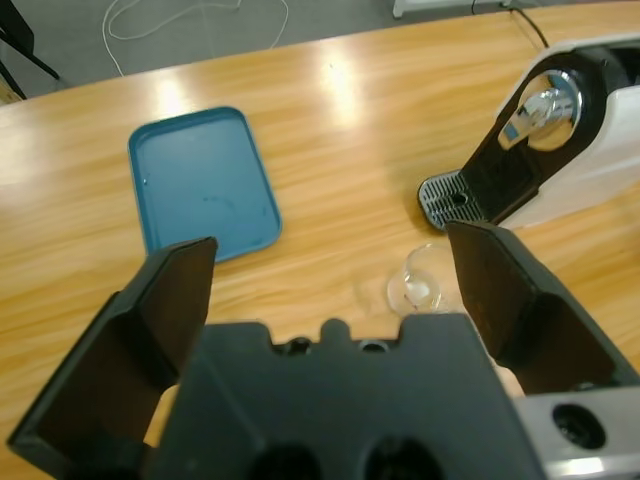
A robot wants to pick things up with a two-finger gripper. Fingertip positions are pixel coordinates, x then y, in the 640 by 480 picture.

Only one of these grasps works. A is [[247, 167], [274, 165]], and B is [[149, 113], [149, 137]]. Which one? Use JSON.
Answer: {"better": "A", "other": "off_balance"}

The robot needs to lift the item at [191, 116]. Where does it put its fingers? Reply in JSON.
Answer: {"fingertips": [[131, 204], [151, 199]]}

